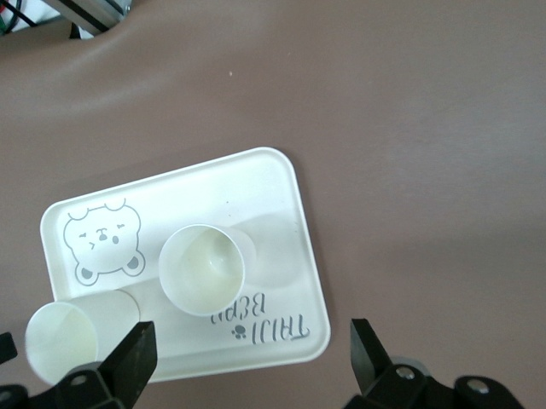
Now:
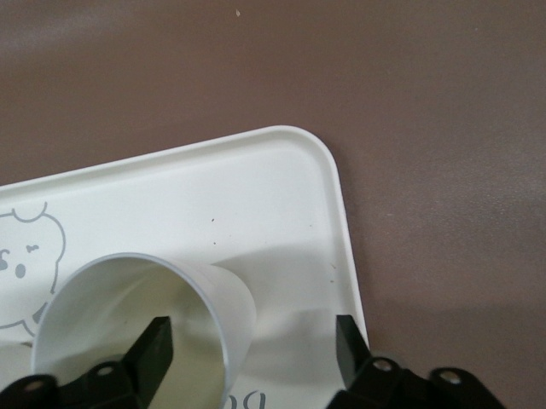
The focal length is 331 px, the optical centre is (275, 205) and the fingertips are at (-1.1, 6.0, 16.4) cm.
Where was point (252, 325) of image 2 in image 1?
[254, 258]
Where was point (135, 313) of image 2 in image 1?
[192, 254]
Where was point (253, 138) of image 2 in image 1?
[245, 155]
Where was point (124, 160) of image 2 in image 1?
[169, 172]
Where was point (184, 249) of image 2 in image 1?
[213, 219]
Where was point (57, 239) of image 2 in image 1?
[135, 219]
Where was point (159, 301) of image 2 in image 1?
[203, 248]
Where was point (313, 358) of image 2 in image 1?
[288, 273]
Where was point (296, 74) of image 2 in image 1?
[268, 113]
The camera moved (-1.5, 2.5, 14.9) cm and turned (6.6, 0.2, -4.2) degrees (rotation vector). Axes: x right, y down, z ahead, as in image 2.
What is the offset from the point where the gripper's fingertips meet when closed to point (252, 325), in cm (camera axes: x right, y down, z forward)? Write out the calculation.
In image 1: (254, 258)
Lens distortion: small
Without the rotation = (254, 258) rotated by (-6.6, -0.2, 4.2) degrees = (247, 296)
Disparity in y = 296 − 325 = -29 px
Pixels from centre = 296 − 205 = 91 px
Depth = (focal length × move down − pixels from centre × move ahead) ÷ disparity = (331 × 2.5 − 91 × 14.9) ÷ (-29) = (827.5 − 1355.9) ÷ (-29) = -528.4 ÷ (-29) = 18.2 cm
Right of the camera = (x − centre x) × depth ÷ focal length = (252 − 275) × 18.2 ÷ 331 = -1.3 cm
Down from the camera = (y − centre y) × depth ÷ focal length = (325 − 205) × 18.2 ÷ 331 = 6.6 cm
From the fingertips = (right, down, depth) − fingertips = (-1.3, 6.6, 18.2) − (-1.1, 6.0, 16.4) = (-0.2, 0.6, 1.8) cm
Between the fingers? no
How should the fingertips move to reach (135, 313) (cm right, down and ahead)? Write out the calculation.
In image 1: (192, 254)
Lens distortion: small
Without the rotation = (192, 254) rotated by (-6.6, -0.2, 4.2) degrees = (184, 287)
Disparity in x = 184 − 135 = 49 px
Pixels from centre = 184 − 275 = -91 px
Depth = (focal length × move right − pixels from centre × move ahead) ÷ disparity = (331 × (-1.5) − (-91) × 14.9) ÷ 49 = (-496.5 − (-1355.9)) ÷ 49 = 859.4 ÷ 49 = 17.5 cm
Right of the camera = (x − centre x) × depth ÷ focal length = (135 − 275) × 17.5 ÷ 331 = -7.4 cm
Down from the camera = (y − centre y) × depth ÷ focal length = (313 − 205) × 17.5 ÷ 331 = 5.7 cm
From the fingertips = (right, down, depth) − fingertips = (-7.4, 5.7, 17.5) − (-1.1, 6.0, 16.4) = (-6.3, -0.3, 1.1) cm
Between the fingers? no
